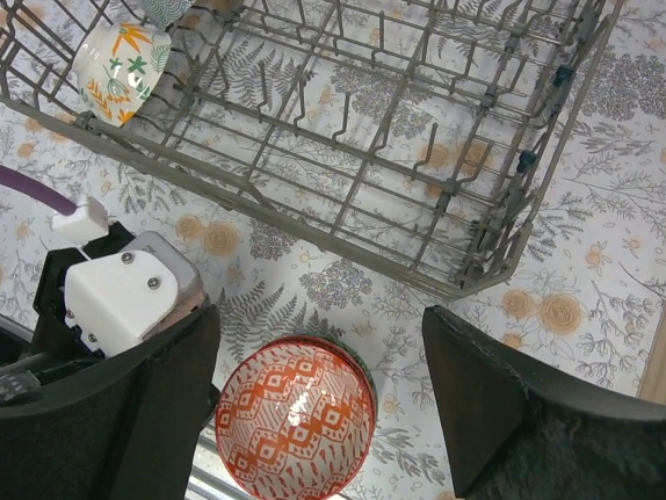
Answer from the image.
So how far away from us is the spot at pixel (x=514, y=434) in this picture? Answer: About 7.7 cm
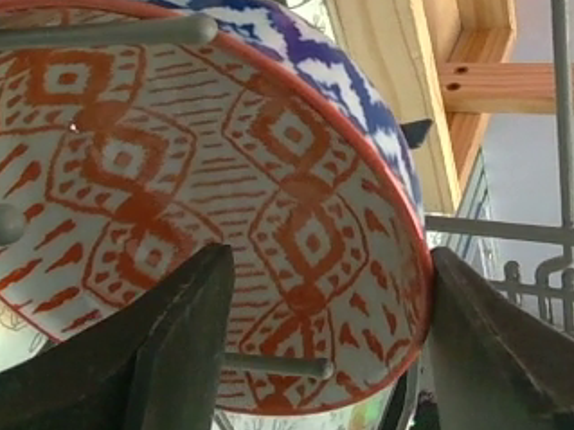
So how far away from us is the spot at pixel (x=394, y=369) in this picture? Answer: About 15.3 cm
